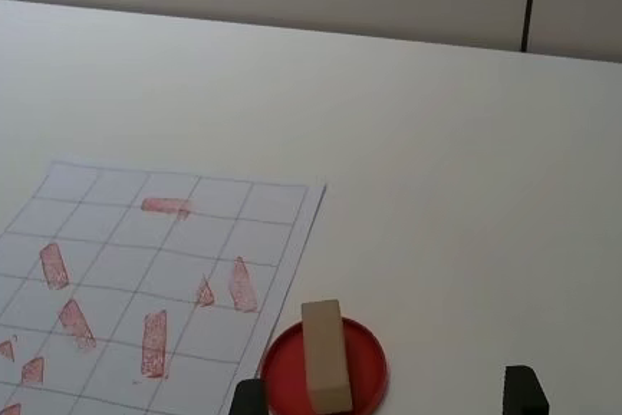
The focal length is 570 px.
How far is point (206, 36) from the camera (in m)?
0.487
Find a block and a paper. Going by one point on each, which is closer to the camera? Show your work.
Block: pixel (322, 323), depth ≈ 26.5 cm
Paper: pixel (92, 345), depth ≈ 31.5 cm
Depths: 26.5 < 31.5
Closer to the camera: block
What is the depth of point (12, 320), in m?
0.329
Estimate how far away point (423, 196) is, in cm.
36.2
